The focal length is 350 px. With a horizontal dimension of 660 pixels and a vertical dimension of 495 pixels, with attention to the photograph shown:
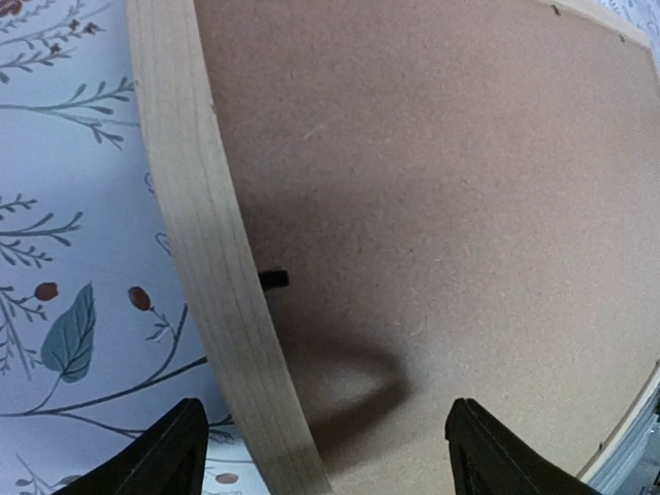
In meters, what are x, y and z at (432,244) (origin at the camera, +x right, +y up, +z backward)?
(0.033, -0.001, -0.107)

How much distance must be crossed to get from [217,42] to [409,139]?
0.065 m

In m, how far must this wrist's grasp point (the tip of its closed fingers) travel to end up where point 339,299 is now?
0.036

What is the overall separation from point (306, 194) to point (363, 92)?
0.120ft

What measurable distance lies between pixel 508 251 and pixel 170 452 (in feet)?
0.417

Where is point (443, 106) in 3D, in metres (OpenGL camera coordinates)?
(0.040, 0.046, -0.108)

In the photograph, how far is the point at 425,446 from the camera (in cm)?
11.0

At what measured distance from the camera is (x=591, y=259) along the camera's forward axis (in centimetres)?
14.5

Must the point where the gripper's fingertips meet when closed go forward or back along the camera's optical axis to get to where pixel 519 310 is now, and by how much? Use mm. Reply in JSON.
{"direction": "forward", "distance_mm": 30}

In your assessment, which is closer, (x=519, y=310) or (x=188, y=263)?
(x=188, y=263)

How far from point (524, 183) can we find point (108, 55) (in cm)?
15.5

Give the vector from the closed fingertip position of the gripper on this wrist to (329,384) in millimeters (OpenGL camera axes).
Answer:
(0, 11, -3)

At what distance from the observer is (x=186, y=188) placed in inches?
2.90

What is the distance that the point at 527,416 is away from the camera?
0.434ft

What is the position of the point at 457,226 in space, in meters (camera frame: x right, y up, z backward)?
(0.043, 0.005, -0.111)

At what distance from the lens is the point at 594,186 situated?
5.74 inches

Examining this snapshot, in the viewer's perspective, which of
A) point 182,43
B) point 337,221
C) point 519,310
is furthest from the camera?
point 519,310

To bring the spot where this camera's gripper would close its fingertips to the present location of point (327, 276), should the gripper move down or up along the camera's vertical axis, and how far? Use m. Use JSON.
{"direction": "up", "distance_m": 0.042}

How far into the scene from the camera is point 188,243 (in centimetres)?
7.4

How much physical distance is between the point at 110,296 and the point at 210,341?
0.040m

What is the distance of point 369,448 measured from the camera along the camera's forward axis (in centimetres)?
10.2

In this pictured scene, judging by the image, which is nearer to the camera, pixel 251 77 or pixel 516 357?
pixel 251 77

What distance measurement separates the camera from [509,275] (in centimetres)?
12.1

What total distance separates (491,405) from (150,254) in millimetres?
137

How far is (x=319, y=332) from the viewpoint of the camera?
0.095 m

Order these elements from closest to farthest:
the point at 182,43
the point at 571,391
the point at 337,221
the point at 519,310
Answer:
the point at 182,43 < the point at 337,221 < the point at 519,310 < the point at 571,391

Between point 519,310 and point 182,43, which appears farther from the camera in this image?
point 519,310
